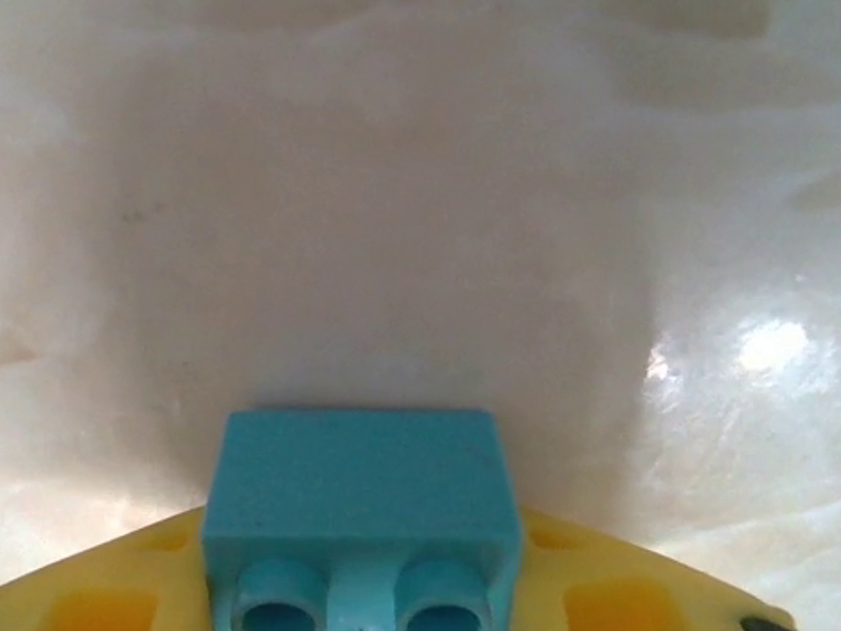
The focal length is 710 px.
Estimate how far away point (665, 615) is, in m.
0.064
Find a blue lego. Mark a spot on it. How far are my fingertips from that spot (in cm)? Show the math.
Where the fingertips would meet: pixel (346, 544), depth ≈ 9.3 cm
Blue lego: pixel (363, 538), depth ≈ 6.7 cm
Forward = object depth - fingertip depth = 6.7 - 9.3 = -2.6 cm
Right of the fingertips ≈ 0.1 cm
Down from the fingertips ≈ -1.0 cm
Straight-line distance = √(forward² + right² + down²) = √((-2.6)² + 0.1² + (-1.0)²) = 2.8 cm
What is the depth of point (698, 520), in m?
0.089
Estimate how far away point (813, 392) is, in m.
0.078
